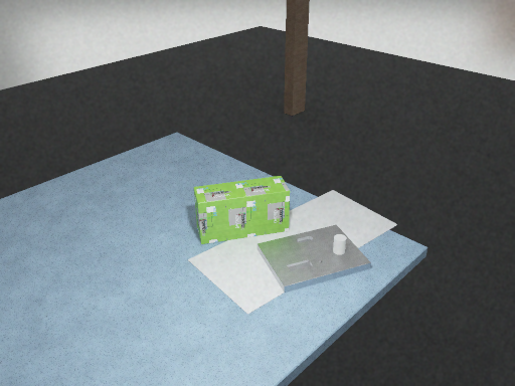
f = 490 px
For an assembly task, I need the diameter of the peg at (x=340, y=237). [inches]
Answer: Approx. 1 in
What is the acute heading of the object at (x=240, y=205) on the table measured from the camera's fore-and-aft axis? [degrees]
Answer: Approx. 76°
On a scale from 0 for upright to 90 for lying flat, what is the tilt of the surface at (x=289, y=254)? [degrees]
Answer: Approx. 90°
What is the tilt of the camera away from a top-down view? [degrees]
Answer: Approx. 59°
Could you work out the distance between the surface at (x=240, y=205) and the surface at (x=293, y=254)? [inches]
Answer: Approx. 6 in
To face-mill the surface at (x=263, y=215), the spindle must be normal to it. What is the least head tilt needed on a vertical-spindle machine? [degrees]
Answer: Approx. 90°
